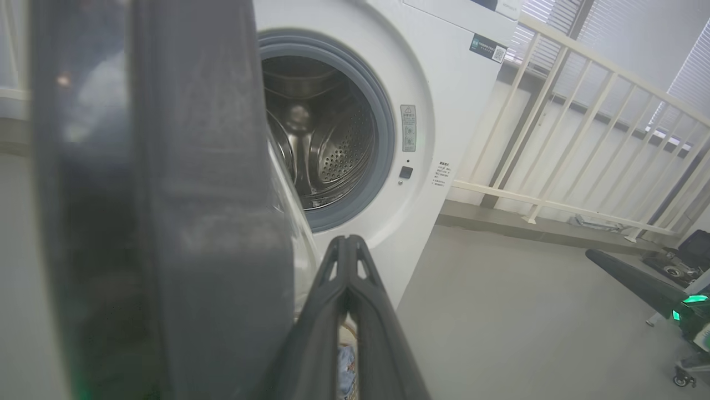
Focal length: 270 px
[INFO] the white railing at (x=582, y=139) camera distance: 60 inches
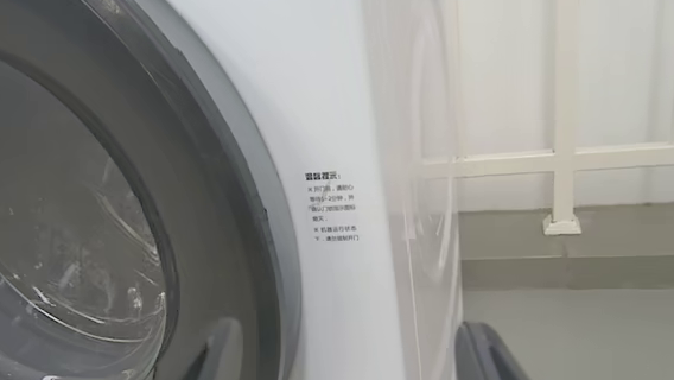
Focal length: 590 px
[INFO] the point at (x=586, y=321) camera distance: 41 inches
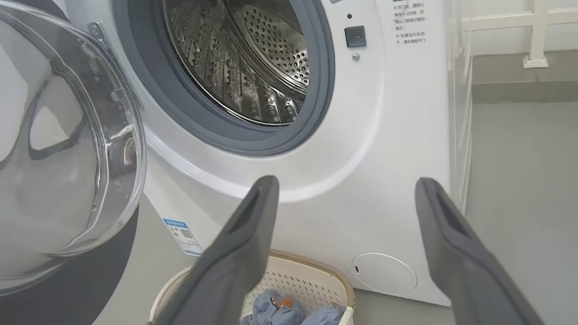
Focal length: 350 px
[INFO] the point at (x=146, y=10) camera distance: 21 inches
